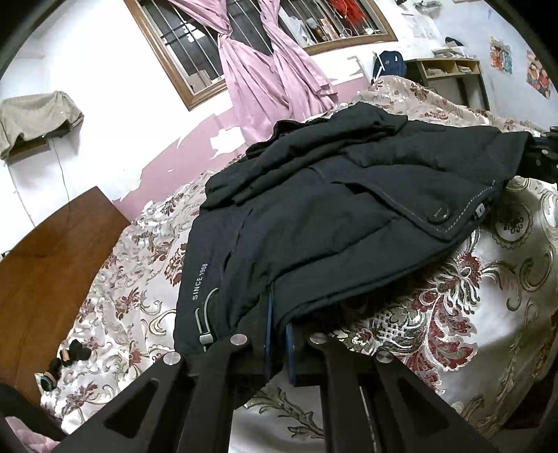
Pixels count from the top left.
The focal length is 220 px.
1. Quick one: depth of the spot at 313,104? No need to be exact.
The depth is 1.15 m.
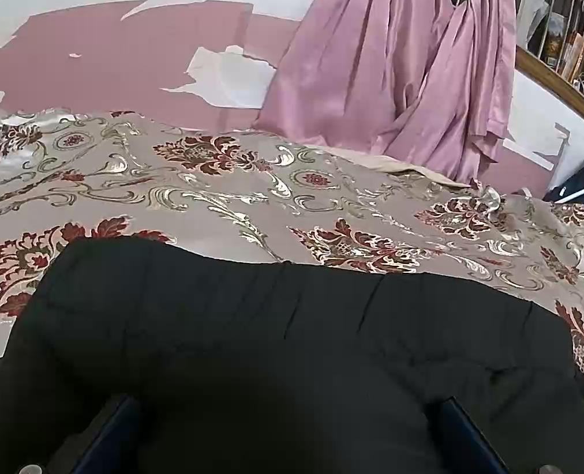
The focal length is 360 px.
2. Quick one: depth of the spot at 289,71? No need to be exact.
The depth is 0.83 m.
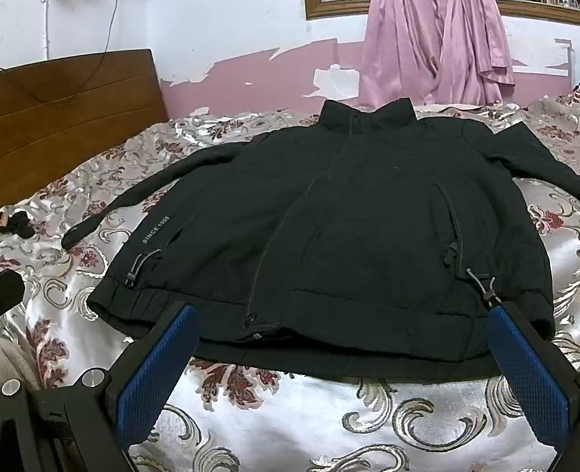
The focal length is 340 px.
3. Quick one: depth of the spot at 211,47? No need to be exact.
The depth is 1.52 m.
